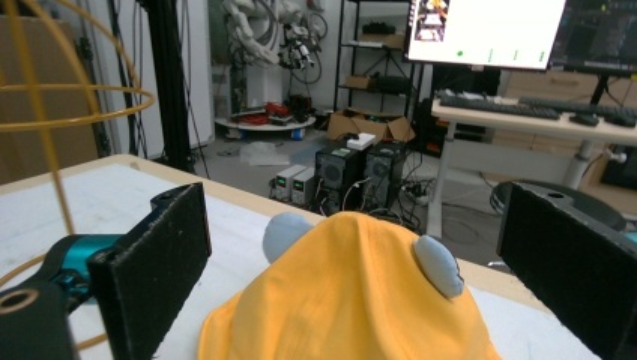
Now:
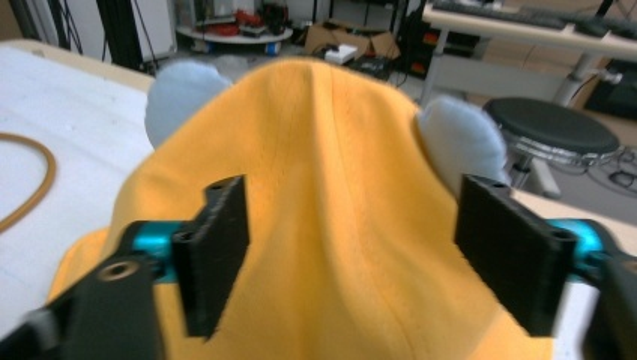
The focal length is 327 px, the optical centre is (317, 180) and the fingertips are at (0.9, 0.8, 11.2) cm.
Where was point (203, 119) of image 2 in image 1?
[299, 248]
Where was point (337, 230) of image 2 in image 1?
[374, 308]
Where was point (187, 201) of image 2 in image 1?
[289, 290]
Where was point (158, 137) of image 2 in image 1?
[272, 255]
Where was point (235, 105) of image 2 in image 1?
[315, 238]
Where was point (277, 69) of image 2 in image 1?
[338, 219]
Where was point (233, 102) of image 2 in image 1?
[314, 237]
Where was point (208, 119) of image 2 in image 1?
[301, 248]
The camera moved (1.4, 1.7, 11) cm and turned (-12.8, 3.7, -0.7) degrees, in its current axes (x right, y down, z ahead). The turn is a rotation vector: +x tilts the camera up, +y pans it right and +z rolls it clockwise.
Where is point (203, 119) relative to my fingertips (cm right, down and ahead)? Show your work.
Match in image 1: (299, 248)
Lens distortion: small
Corrected for the turn = (299, 248) rotated by (12.8, -3.7, 0.7) degrees = (278, 174)
Shift in x = 278 − 203 = 75 px
Pixels from centre = 278 − 317 = -39 px
Depth = (focal length × move right − pixels from centre × move ahead) / shift = (327 × 1.4 − (-39) × 11) / 75 = (457.8 − (-429)) / 75 = 886.8 / 75 = 11.8 cm
Right of the camera = (x − centre x) × depth / focal length = (203 − 317) × 11.8 / 327 = -4.1 cm
Down from the camera = (y − centre y) × depth / focal length = (119 − 180) × 11.8 / 327 = -2.2 cm
Offset = (right, down, depth) − fingertips = (-4.1, -2.2, 11.8) − (0.9, 0.8, 11.2) = (-5.0, -3.0, 0.6) cm
Between the fingers? no
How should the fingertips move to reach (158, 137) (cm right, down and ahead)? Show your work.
Match in image 1: (272, 255)
Lens distortion: small
Corrected for the turn = (272, 255) rotated by (12.8, -3.7, 0.7) degrees = (251, 180)
Shift in x = 251 − 158 = 93 px
Pixels from centre = 251 − 317 = -66 px
Depth = (focal length × move right − pixels from centre × move ahead) / shift = (327 × 1.4 − (-66) × 11) / 93 = (457.8 − (-726)) / 93 = 1183.8 / 93 = 12.7 cm
Right of the camera = (x − centre x) × depth / focal length = (158 − 317) × 12.7 / 327 = -6.2 cm
Down from the camera = (y − centre y) × depth / focal length = (137 − 180) × 12.7 / 327 = -1.7 cm
Offset = (right, down, depth) − fingertips = (-6.2, -1.7, 12.7) − (0.9, 0.8, 11.2) = (-7.1, -2.5, 1.5) cm
Between the fingers? no
